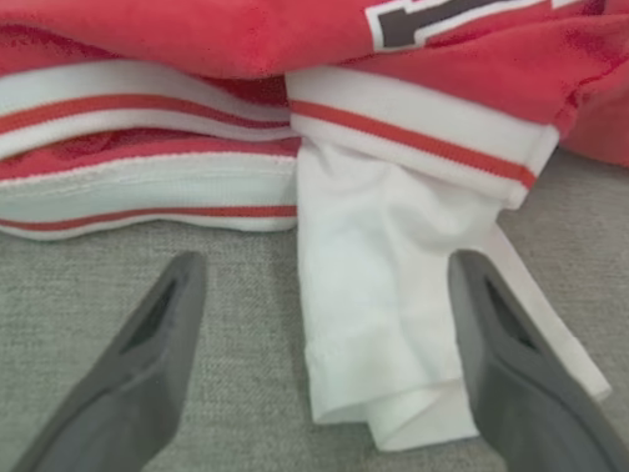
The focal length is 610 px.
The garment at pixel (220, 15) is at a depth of 13.1 cm.
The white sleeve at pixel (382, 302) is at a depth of 13.7 cm.
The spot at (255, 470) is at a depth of 12.3 cm.
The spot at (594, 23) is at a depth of 13.8 cm.
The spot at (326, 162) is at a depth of 14.9 cm.
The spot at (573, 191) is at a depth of 22.9 cm.
